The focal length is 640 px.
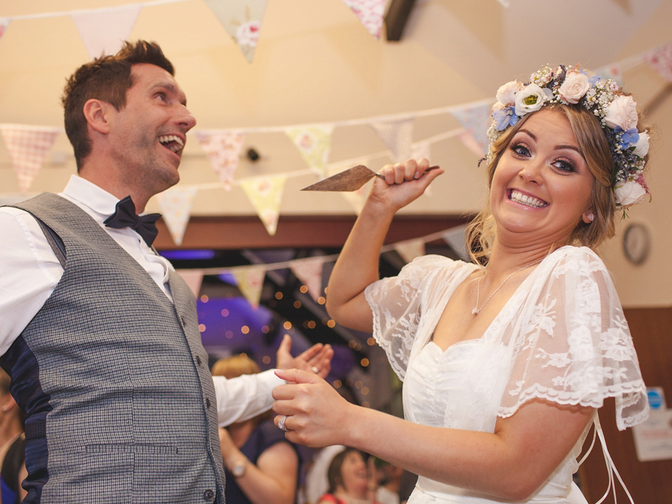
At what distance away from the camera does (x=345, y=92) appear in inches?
174

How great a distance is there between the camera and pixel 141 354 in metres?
1.43

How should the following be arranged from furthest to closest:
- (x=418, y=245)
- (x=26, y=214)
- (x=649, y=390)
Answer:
1. (x=418, y=245)
2. (x=649, y=390)
3. (x=26, y=214)

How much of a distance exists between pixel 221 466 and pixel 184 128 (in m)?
1.02

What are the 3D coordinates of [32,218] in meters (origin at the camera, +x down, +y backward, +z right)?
(-0.08, -1.47, -0.70)

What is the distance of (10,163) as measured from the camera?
4174mm

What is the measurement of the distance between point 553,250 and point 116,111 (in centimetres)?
131

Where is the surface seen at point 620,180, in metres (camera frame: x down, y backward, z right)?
(-0.17, -1.57, 0.69)

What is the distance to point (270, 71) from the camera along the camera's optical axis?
171 inches

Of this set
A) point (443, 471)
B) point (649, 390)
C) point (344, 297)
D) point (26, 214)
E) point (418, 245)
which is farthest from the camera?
point (418, 245)

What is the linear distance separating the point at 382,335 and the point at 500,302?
0.39 meters

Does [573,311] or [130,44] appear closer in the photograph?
[573,311]

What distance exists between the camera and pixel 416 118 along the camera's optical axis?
181 inches

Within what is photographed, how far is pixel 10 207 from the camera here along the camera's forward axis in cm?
146

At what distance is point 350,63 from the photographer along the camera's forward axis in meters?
4.39

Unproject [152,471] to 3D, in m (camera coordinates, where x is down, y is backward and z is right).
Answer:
(0.46, -1.36, -0.39)

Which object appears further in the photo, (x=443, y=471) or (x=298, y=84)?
(x=298, y=84)

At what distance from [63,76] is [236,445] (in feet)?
8.77

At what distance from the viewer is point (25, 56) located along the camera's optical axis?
402 centimetres

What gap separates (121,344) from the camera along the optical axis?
142 cm

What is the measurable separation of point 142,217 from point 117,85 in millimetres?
463

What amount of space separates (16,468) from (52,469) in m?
2.23
